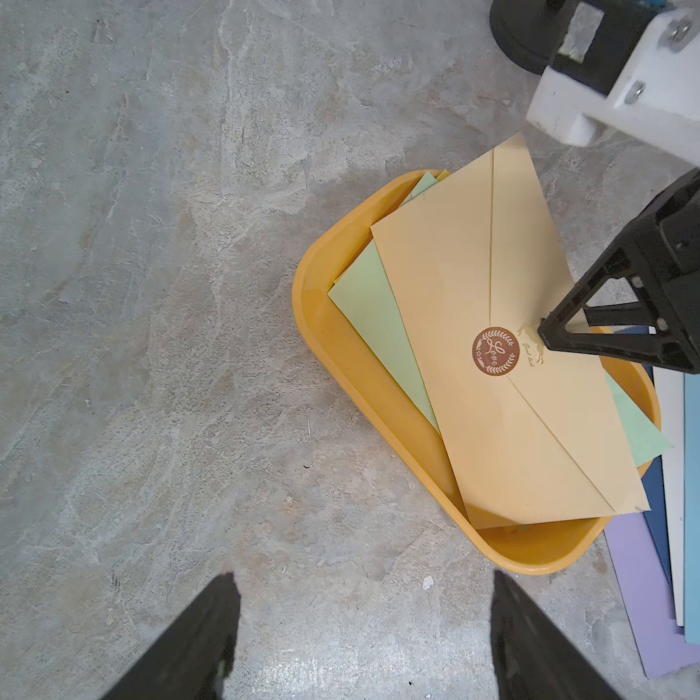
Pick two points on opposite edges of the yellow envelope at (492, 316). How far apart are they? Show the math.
Actual span ≈ 23.1 cm
Endpoints: (446, 180), (561, 520)
Apparent span = √((561 - 446)² + (520 - 180)²) = 359 px
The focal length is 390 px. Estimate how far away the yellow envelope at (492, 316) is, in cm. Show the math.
Depth = focal length · actual span / apparent span = 390 · 23.1 / 359 = 25.1 cm
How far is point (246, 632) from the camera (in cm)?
25.6
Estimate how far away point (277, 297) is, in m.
0.303
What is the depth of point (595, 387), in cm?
24.7
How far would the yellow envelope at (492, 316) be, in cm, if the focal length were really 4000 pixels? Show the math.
Depth = focal length · actual span / apparent span = 4000 · 23.1 / 359 = 257.4 cm
